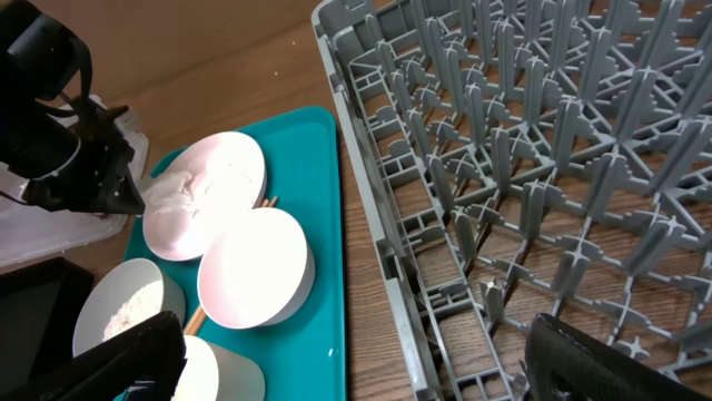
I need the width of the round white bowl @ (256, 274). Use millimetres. 116 mm
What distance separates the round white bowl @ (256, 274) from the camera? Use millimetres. 379 mm
